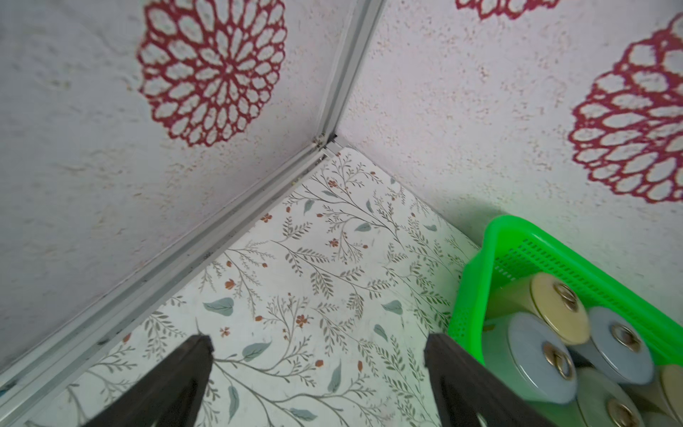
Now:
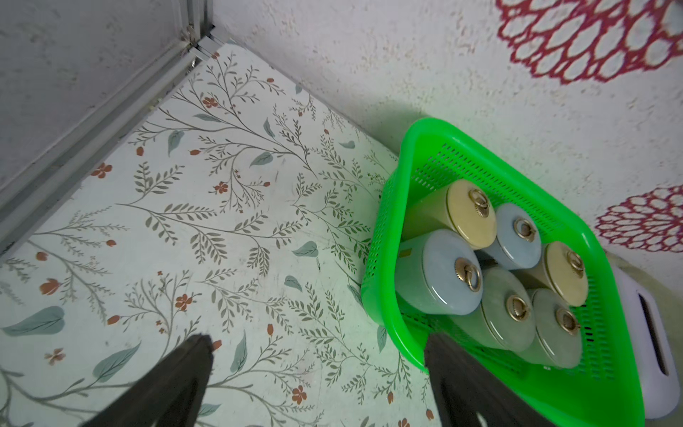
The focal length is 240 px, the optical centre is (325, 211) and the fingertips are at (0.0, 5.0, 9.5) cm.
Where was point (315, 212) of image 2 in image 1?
[401, 277]
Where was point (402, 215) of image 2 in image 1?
[486, 293]
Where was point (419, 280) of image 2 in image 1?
[505, 355]
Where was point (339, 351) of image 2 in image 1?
[418, 410]
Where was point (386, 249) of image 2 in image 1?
[471, 321]
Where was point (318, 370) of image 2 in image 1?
[398, 421]
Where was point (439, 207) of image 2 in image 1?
[522, 293]
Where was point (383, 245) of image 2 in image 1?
[469, 316]
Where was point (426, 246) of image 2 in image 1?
[510, 325]
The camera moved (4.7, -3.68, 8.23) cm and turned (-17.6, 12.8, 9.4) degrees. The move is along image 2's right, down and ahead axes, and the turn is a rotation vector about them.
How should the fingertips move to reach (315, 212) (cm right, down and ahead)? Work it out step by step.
Match in image 1: (401, 277)
Lens distortion: small
Corrected for the turn = (401, 277) rotated by (17.6, -12.8, -9.4) degrees = (347, 192)
Shift in x = 347 - 315 = 32 px
Pixels from centre = 347 - 325 = 22 px
Depth = (focal length · move right - pixels from centre · move ahead) / shift = (240 · 4.7 - 22 · 8.23) / 32 = (1128 - 181.06) / 32 = 946.94 / 32 = 29.6 cm
Right of the camera = (x - centre x) · depth / focal length = (315 - 325) · 29.6 / 240 = -1.2 cm
Down from the camera = (y - centre y) · depth / focal length = (212 - 211) · 29.6 / 240 = 0.1 cm
Offset = (right, down, depth) - fingertips = (-1.2, 0.1, 29.6) - (0.0, 5.0, 9.5) = (-1.2, -4.9, 20.1) cm
Would closing now pinch that exact spot? no
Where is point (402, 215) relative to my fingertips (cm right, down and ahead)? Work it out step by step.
Match in image 1: (486, 293)
Lens distortion: small, but non-square pixels can throw off triangulation
Depth ≈ 22.7 cm
Right of the camera = (x - centre x) · depth / focal length = (402 - 325) · 22.7 / 240 = 7.3 cm
Down from the camera = (y - centre y) · depth / focal length = (215 - 211) · 22.7 / 240 = 0.4 cm
Offset = (right, down, depth) - fingertips = (7.3, 0.4, 22.7) - (0.0, 5.0, 9.5) = (7.3, -4.6, 13.2) cm
Would closing now pinch that exact spot? no
